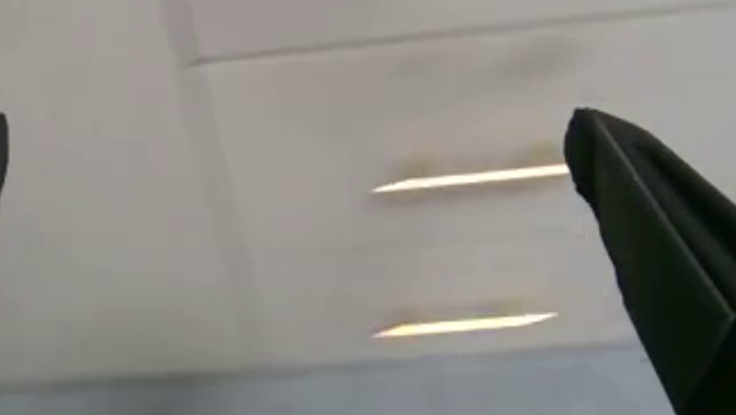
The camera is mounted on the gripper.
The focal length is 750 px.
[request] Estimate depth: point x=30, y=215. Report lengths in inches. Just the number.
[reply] 22.8
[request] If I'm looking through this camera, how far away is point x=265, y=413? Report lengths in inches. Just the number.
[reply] 34.8
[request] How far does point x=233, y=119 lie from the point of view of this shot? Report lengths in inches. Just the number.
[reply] 20.7
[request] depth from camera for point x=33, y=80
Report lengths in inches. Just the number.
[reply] 18.6
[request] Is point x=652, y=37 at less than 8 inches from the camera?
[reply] No
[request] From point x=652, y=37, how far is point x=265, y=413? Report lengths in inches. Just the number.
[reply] 23.1
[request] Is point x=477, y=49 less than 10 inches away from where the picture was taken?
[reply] No
